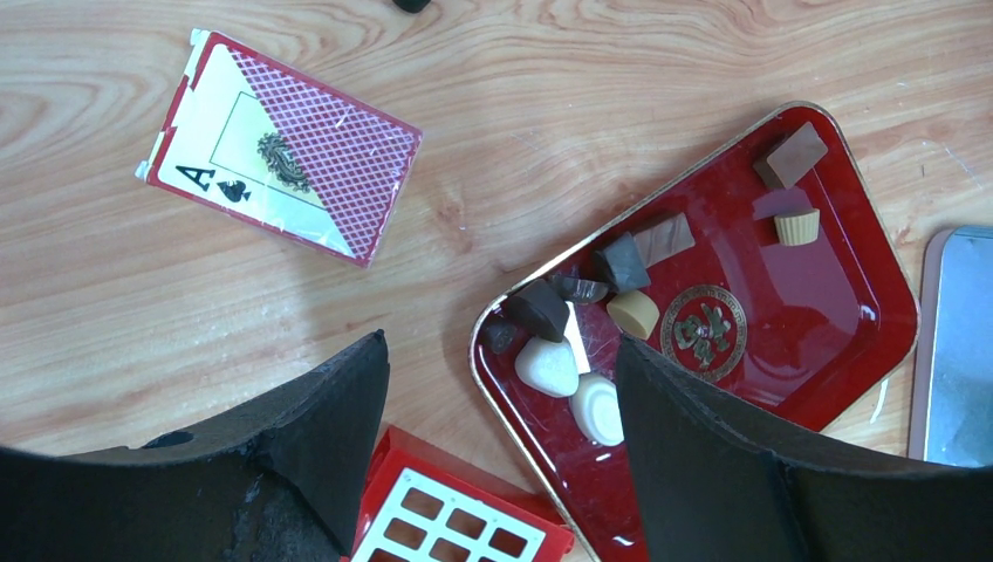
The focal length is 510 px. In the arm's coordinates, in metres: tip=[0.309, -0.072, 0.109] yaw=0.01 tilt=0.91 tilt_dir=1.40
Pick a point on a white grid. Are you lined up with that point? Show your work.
White grid: at (451, 527)
Spot straight below the gripper: (455, 321)
Error right in the image: about -0.005 m
Error up in the image: about -0.087 m
Image right, in the arm's axes = (cos(yaw), sin(yaw)) = (cos(0.01), sin(0.01)) = (1.000, 0.010)
Image up, in the arm's axes = (-sin(yaw), cos(yaw)) = (-0.010, 1.000)
Move = error right * image right + error up * image up = -0.005 * (1.000, 0.010) + (-0.087) * (-0.010, 1.000) = (-0.004, -0.087) m
Goal = tip + move = (0.309, -0.072) + (-0.004, -0.087) = (0.305, -0.159) m
Length of the move = sqrt((-0.004)^2 + (-0.087)^2) = 0.087 m
Lined up (within 0.02 m)? 0.087 >= 0.02, so no
